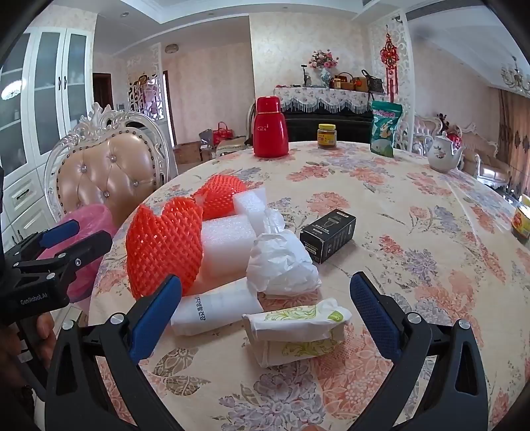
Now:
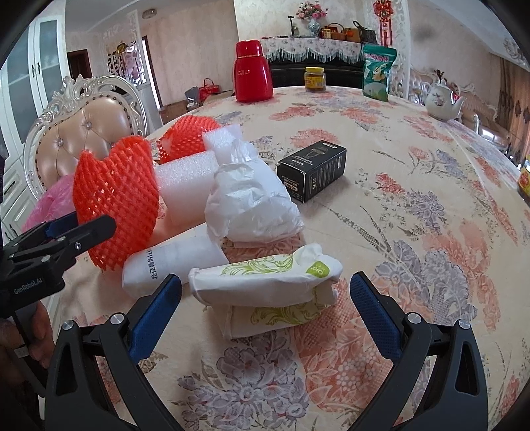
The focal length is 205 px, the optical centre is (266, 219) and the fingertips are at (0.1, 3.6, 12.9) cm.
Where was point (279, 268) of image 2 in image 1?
[307, 315]
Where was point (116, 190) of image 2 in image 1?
[172, 244]
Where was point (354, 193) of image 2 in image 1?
[361, 255]
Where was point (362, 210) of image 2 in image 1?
[367, 269]
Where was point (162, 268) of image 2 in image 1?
[209, 312]
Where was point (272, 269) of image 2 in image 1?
[302, 316]
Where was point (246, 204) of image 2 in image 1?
[282, 268]
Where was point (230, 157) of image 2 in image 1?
[262, 223]
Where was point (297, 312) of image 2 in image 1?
[317, 347]
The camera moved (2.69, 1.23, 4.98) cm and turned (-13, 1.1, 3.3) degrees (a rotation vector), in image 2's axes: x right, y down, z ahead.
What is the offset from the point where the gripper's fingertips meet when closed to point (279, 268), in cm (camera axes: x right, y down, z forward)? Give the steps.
Match in image 1: (307, 315)
Lens distortion: too large to triangulate
Depth by eye ≈ 12.0 cm
Right of the camera = (x - centre x) * depth / focal length = (279 - 266) * 12.0 / 205 = 0.8 cm
Down from the camera = (y - centre y) * depth / focal length = (268 - 219) * 12.0 / 205 = 2.9 cm
Offset = (right, down, depth) - fingertips = (0.8, 2.9, 12.0) - (0.1, 3.6, 12.9) = (0.7, -0.7, -0.9) cm
Between the fingers? yes
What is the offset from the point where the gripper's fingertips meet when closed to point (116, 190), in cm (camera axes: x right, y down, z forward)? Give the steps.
Match in image 1: (172, 244)
Lens distortion: too large to triangulate
Depth by eye ≈ 13.0 cm
Right of the camera ≈ -12.0 cm
Down from the camera ≈ -2.3 cm
Offset = (right, down, depth) - fingertips = (-12.0, -2.3, 13.0) - (0.1, 3.6, 12.9) = (-12.1, -5.9, 0.1) cm
Between the fingers? no
